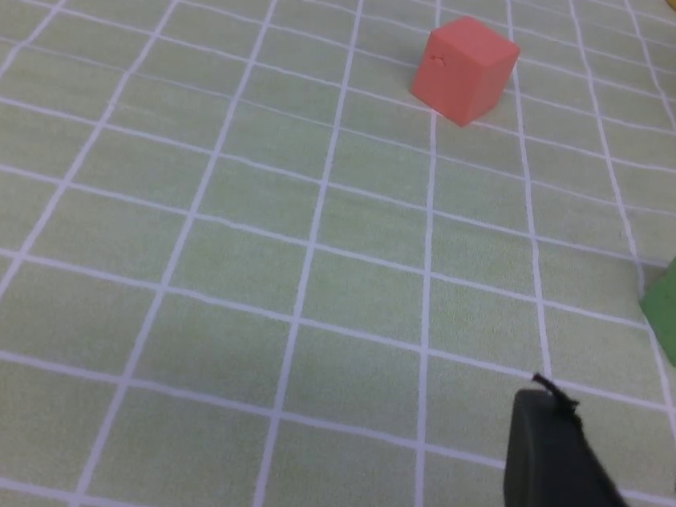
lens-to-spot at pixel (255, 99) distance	34.3 cm
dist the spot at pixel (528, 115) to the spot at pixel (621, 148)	5.4 cm
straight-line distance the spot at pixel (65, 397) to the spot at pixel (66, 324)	2.7 cm
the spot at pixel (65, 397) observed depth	21.2 cm
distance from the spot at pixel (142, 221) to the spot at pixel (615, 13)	41.1 cm
